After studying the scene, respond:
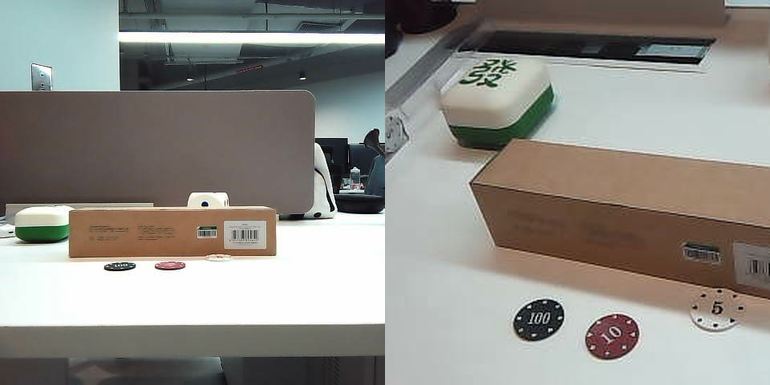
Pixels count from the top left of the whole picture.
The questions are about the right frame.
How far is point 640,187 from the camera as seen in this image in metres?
0.470

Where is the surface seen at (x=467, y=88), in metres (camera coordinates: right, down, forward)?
(-0.107, -0.102, 0.668)

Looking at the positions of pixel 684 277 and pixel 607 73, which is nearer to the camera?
pixel 684 277

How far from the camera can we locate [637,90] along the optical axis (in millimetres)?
712

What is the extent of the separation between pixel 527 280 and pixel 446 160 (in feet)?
0.721

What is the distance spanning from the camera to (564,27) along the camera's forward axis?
88.5cm

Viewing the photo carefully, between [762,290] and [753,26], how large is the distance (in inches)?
16.88

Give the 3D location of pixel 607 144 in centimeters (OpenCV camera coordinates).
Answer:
(3.0, -4.8, 64.6)

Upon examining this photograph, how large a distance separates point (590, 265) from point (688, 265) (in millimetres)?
88

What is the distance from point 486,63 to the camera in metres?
0.702

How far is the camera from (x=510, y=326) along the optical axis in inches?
19.03

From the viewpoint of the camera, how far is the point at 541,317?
1.577ft

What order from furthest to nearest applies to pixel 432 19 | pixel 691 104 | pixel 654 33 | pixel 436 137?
pixel 432 19, pixel 654 33, pixel 436 137, pixel 691 104

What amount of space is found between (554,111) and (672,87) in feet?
0.429

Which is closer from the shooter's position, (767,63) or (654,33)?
(767,63)

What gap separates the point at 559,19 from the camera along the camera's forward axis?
0.898 m

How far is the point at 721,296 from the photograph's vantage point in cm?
45.2

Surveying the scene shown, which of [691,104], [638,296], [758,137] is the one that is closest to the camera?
[638,296]

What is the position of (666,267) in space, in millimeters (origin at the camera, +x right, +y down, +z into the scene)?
(66, 56, 474)

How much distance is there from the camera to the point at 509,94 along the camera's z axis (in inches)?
25.74

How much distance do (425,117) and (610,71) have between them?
0.219 m

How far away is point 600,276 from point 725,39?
38.6 centimetres

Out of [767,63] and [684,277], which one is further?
[767,63]
